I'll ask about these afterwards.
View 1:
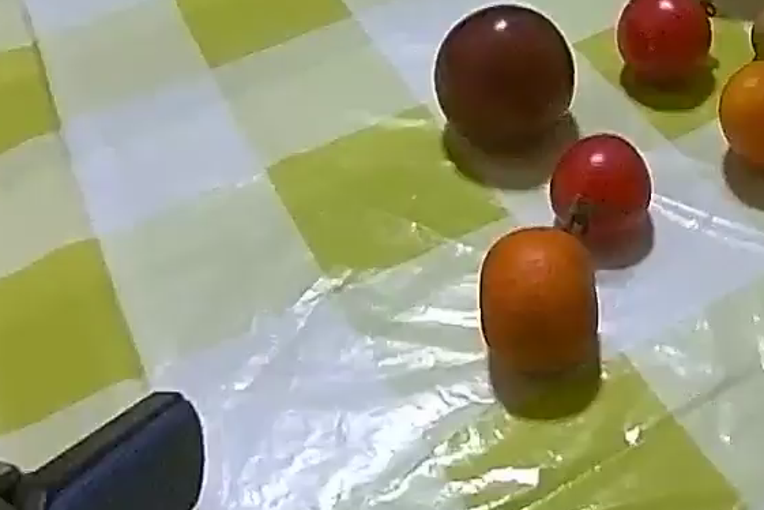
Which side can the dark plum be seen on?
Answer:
right
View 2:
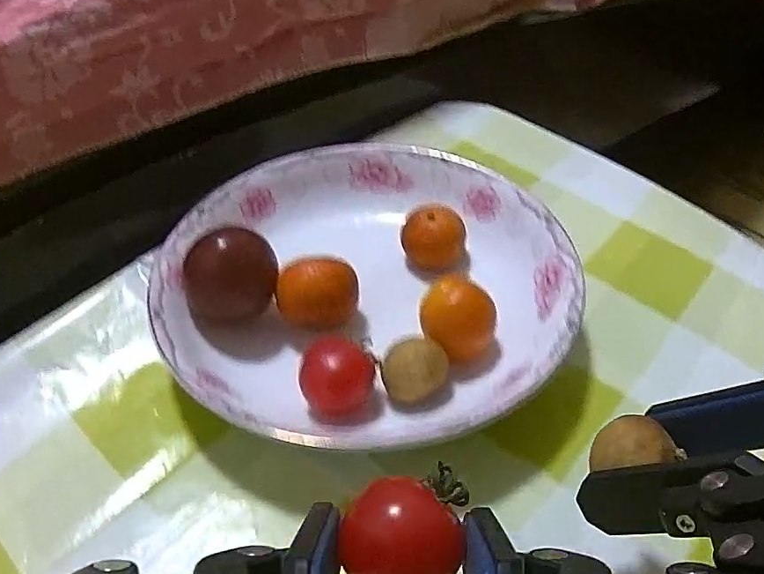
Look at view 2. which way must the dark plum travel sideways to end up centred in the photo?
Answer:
right
